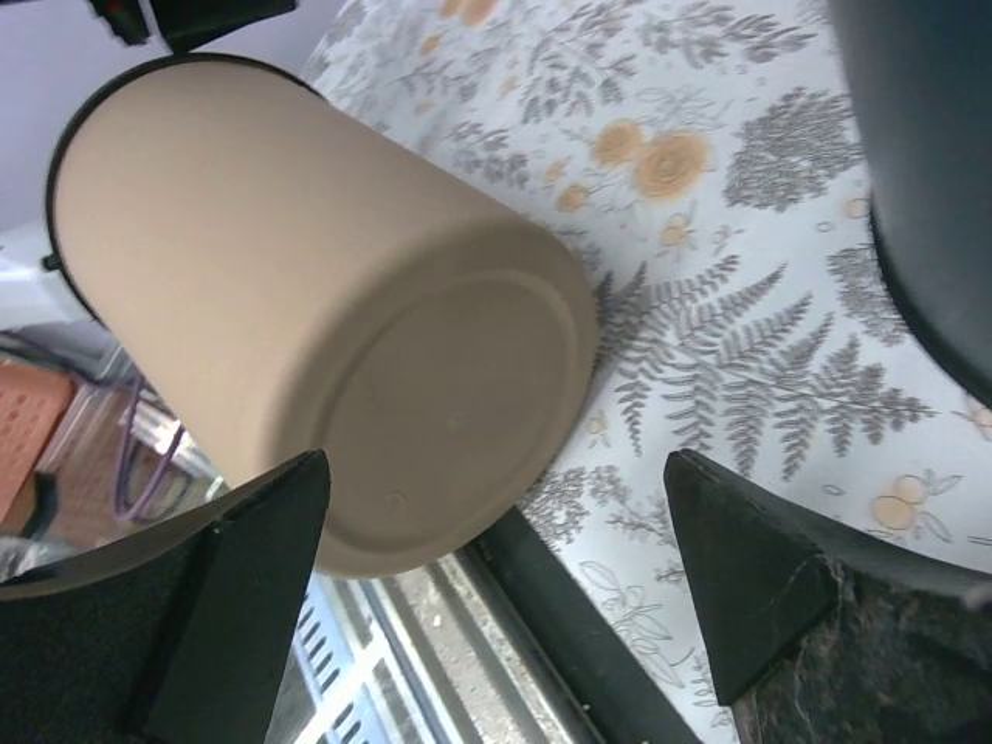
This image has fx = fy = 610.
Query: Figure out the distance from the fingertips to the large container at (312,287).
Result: 7.9 cm.
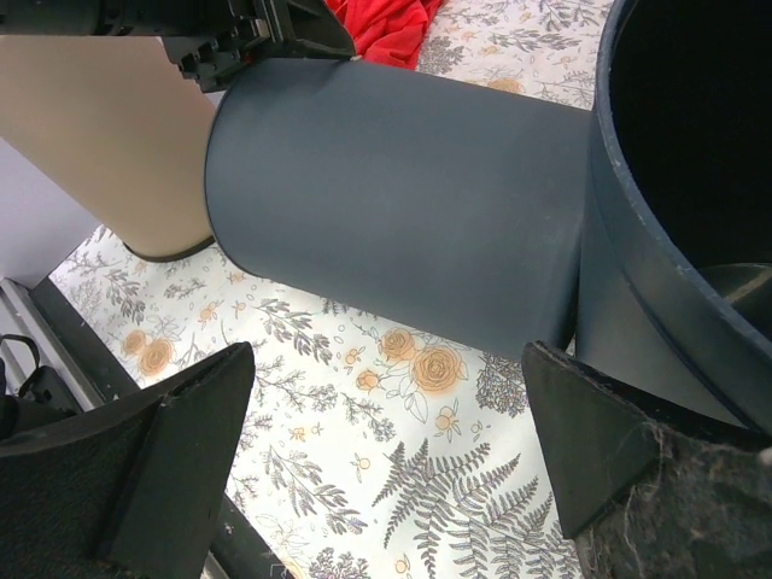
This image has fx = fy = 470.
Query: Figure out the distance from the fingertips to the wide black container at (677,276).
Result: 8.7 cm.
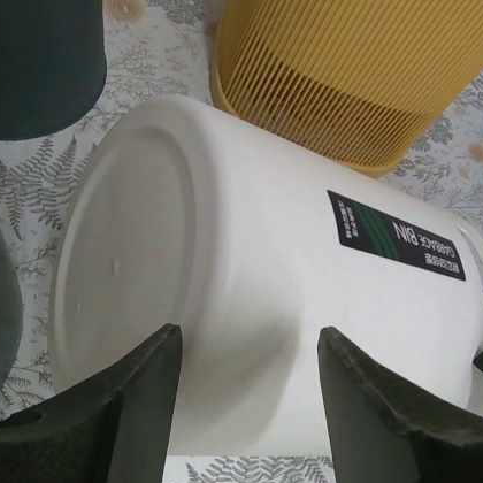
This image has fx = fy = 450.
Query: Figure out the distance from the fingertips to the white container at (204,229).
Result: 4.0 cm.
